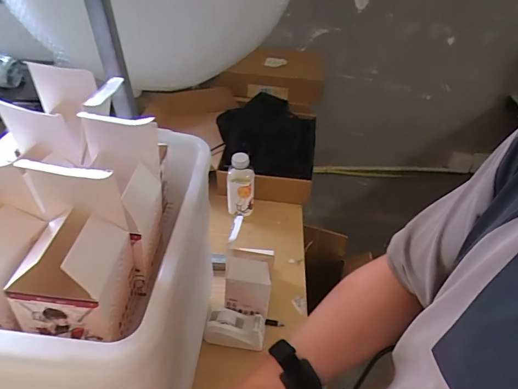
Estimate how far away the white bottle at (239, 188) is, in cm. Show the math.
Endpoints: (241, 152), (240, 215)
Actual size ≈ 15.7 cm
Size in the image = √((241 - 240)² + (215 - 152)²) = 63 px
Focal length ≈ 380 px
Distance from the camera = focal length · actual size / size in the image = 380 · 15.7 / 63 = 94.7 cm
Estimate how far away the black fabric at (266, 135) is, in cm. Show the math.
Endpoints: (216, 123), (315, 123)
Actual size ≈ 28.5 cm
Size in the image = 315 - 216 = 99 px
Distance from the camera = focal length · actual size / size in the image = 380 · 28.5 / 99 = 109.4 cm
